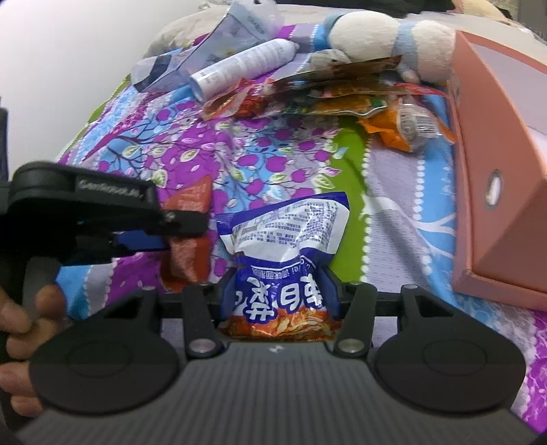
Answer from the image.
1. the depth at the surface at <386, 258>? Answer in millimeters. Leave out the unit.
181
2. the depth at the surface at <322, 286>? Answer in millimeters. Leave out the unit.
119
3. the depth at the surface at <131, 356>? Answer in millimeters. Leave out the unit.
46
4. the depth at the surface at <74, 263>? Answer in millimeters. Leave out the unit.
146
